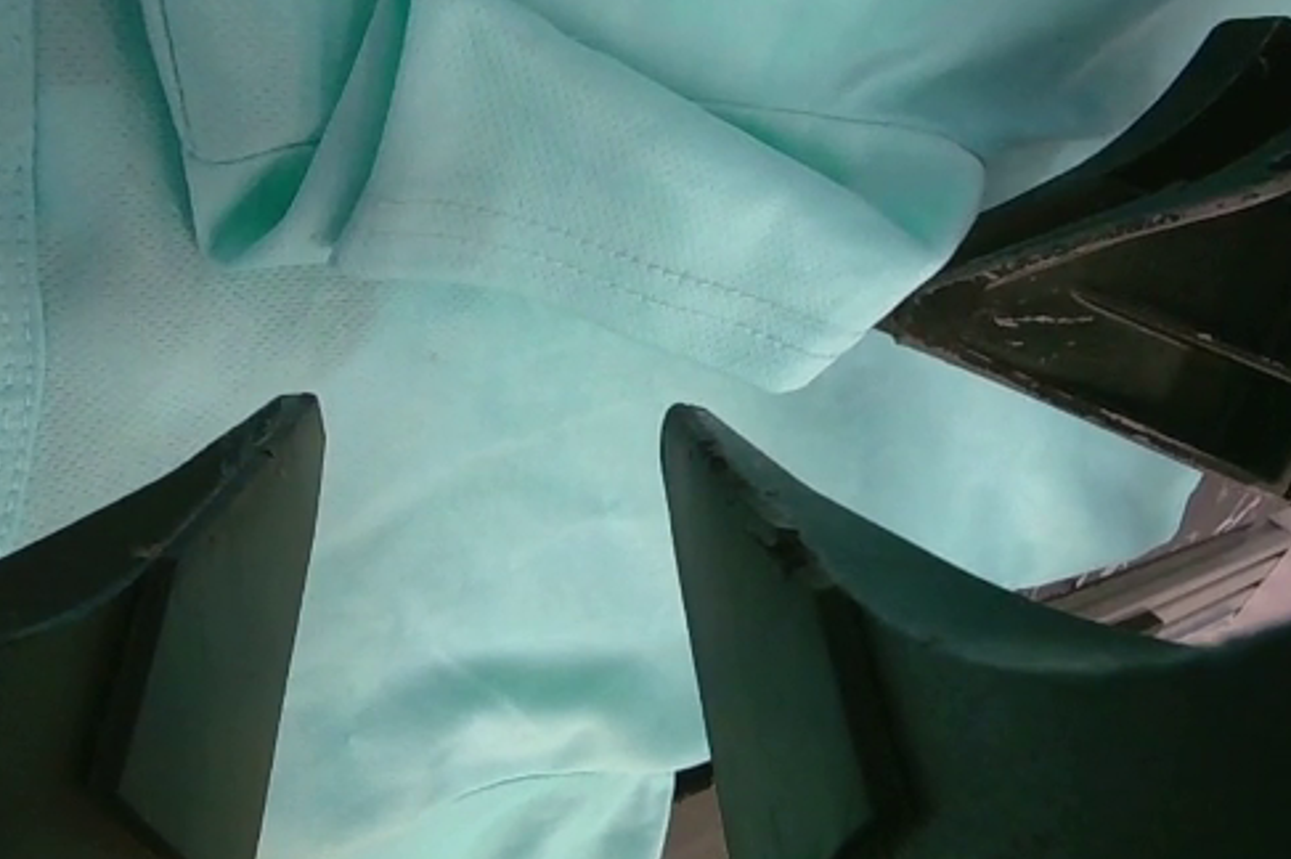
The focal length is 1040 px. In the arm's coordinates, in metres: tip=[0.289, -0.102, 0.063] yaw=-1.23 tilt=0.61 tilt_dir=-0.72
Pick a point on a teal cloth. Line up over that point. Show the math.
Teal cloth: pixel (491, 49)
Where the gripper would land: (372, 291)
Error right in the picture ≈ 0.024 m
Error up in the picture ≈ 0.039 m
Picture right, in the arm's axes = (cos(yaw), sin(yaw)) = (cos(-1.23), sin(-1.23)) = (0.334, -0.942)
Picture up, in the arm's axes = (-sin(yaw), cos(yaw)) = (0.942, 0.334)
Move = error right × picture right + error up × picture up = 0.024 × (0.334, -0.942) + 0.039 × (0.942, 0.334) = (0.045, -0.010) m
New position = tip + move = (0.289, -0.102) + (0.045, -0.010) = (0.334, -0.112) m
Length of the move = √(0.045² + (-0.010)²) = 0.046 m
Lined up to begin with (within 0.02 m)? 0.046 ≥ 0.02, so no
